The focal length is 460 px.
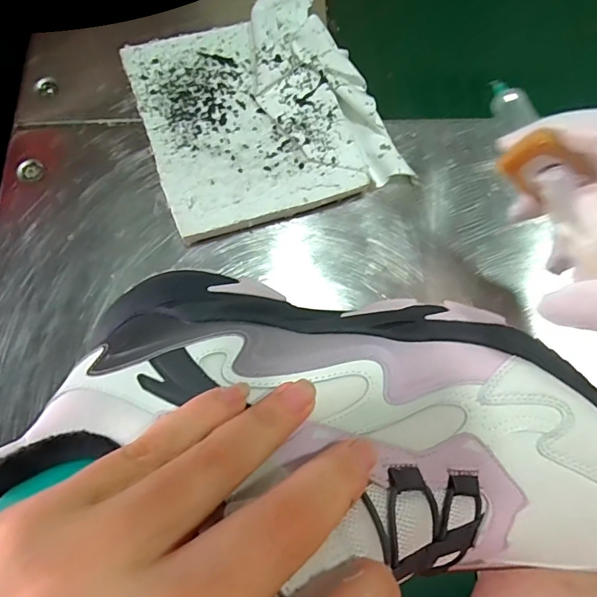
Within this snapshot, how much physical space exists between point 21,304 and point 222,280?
0.152 metres

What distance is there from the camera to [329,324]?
207 millimetres

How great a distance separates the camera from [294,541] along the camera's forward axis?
0.368 ft

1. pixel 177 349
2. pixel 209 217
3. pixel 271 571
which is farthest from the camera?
pixel 209 217

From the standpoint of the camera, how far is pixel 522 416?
183 mm

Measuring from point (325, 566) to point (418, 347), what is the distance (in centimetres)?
9.7

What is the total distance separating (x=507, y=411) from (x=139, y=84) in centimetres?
31.0

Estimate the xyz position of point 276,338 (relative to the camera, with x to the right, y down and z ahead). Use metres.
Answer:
(-0.009, 0.017, 0.193)

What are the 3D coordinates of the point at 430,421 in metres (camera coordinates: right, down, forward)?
(0.052, 0.048, 0.179)

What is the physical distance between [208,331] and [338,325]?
5.7cm

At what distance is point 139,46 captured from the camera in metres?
0.331

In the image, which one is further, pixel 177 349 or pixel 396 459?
pixel 177 349

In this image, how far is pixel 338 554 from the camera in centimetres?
13.2

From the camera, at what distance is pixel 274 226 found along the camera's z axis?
1.012 feet

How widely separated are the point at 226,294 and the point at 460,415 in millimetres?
117

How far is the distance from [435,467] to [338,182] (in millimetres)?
192

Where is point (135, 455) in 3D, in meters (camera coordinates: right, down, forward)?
(-0.046, 0.045, 0.129)

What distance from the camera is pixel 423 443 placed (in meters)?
0.173

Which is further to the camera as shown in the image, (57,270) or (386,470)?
(57,270)

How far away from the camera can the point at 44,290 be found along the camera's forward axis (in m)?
0.295

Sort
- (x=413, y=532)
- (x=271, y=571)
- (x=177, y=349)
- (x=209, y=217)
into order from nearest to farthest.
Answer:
(x=271, y=571) → (x=413, y=532) → (x=177, y=349) → (x=209, y=217)

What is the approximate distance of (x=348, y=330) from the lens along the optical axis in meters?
0.202
